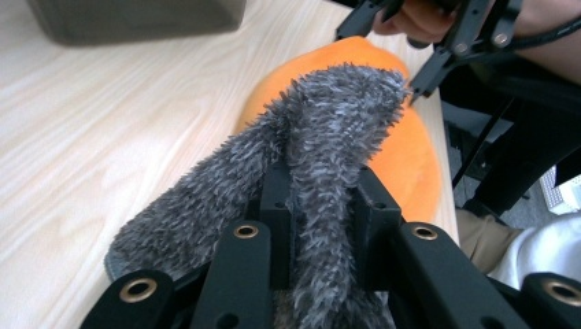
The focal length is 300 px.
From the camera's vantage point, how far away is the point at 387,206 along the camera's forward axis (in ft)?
0.249

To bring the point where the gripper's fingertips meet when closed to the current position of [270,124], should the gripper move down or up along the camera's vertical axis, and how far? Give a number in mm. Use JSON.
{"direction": "up", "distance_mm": 21}

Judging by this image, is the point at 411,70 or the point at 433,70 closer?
the point at 433,70

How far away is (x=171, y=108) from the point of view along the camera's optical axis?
248mm

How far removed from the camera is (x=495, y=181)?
480 millimetres

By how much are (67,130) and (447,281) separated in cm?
25.0

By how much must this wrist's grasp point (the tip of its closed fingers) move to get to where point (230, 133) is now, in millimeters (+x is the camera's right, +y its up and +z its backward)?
(-59, 32, -132)

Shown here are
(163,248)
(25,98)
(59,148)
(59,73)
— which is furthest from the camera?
(59,73)

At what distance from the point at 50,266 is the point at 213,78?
19.6cm

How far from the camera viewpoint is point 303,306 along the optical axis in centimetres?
7.2

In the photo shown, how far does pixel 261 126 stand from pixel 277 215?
0.136 ft

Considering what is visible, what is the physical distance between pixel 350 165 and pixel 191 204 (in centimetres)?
5.3

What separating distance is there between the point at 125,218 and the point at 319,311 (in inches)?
6.06

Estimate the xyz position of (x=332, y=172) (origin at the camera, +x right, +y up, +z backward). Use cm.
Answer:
(1.3, -0.2, -8.8)

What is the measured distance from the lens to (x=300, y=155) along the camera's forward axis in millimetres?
95

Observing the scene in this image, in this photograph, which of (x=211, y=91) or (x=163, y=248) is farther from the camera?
(x=211, y=91)

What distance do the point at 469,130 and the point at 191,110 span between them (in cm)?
153.6

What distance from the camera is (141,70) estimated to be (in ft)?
0.888

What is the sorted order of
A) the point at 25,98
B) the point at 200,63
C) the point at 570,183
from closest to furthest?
the point at 25,98
the point at 200,63
the point at 570,183

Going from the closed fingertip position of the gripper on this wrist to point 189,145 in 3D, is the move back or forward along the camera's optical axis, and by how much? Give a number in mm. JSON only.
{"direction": "forward", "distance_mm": 115}

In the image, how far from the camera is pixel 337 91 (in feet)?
0.343

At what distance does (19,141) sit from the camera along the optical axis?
0.652ft

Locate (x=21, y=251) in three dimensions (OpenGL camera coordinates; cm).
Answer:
(-14.3, -4.7, -15.7)

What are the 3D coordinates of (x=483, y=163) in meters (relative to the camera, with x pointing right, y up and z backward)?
(0.877, 0.001, -1.333)

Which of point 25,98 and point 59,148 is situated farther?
point 25,98

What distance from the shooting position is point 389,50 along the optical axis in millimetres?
408

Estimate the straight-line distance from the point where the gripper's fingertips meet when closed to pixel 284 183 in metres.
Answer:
0.026
